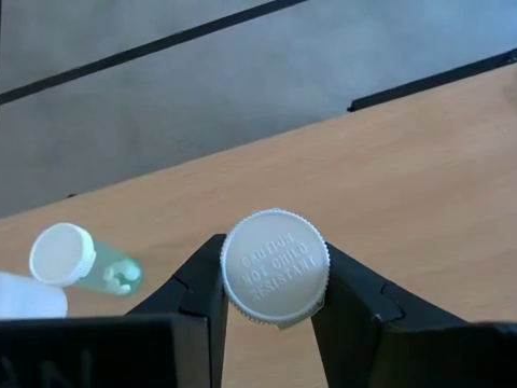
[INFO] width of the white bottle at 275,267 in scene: 1.0 inches
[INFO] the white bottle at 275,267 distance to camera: 3.3 inches
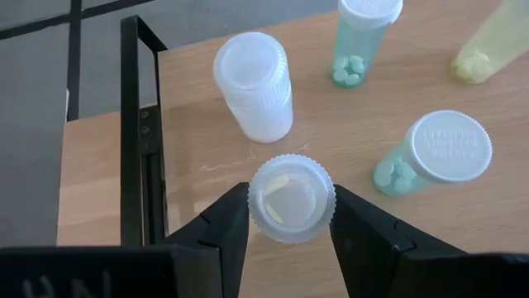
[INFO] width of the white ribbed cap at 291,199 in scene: 1.2 inches
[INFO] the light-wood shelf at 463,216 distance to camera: 5.5 inches
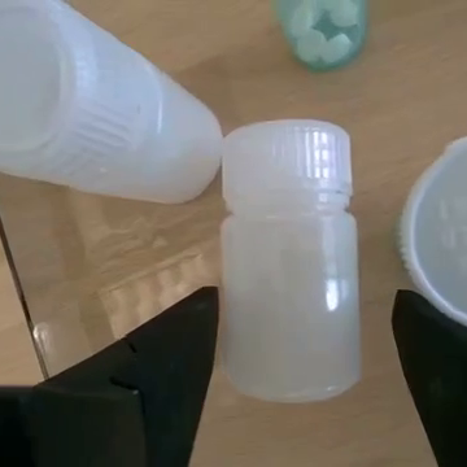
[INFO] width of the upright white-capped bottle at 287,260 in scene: 1.2 inches
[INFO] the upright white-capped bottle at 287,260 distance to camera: 3.4 inches
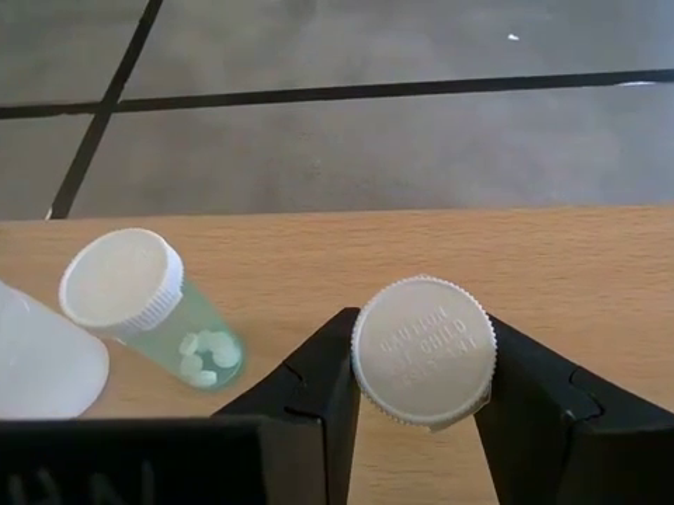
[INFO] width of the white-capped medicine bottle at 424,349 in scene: 1.0 inches
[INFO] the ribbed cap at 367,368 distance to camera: 3.3 inches
